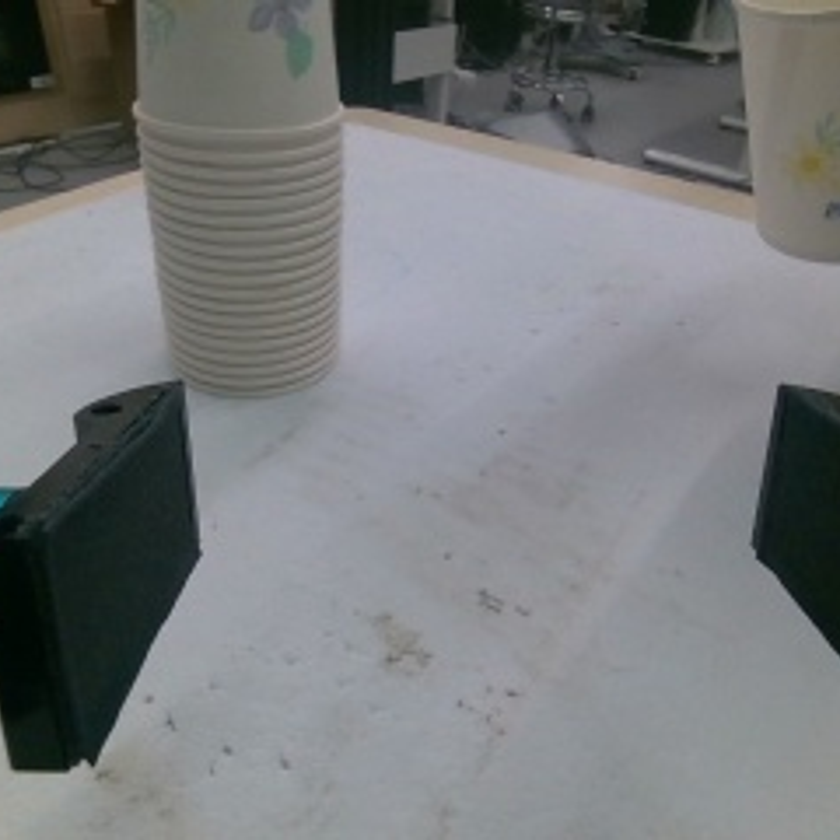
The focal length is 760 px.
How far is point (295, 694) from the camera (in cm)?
19.3
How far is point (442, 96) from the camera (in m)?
2.75
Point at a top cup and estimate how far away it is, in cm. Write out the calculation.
Pixel: (236, 57)
Opposite edges: (138, 64), (334, 64)
Span in pixels = 334 − 138 = 196 px
Real span ≈ 6.3 cm
Depth = focal length × real span ÷ span in pixels = 760 × 6.3 ÷ 196 = 24.4 cm
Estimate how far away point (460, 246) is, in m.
0.43
